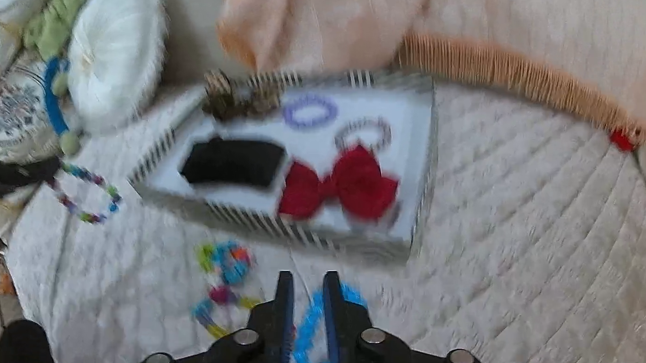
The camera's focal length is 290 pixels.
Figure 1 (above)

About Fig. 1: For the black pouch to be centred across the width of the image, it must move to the right.
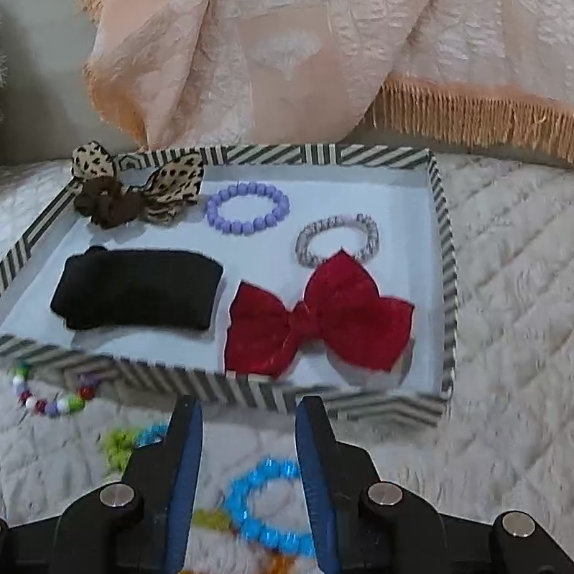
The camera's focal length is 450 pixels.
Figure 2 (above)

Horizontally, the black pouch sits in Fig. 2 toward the left.
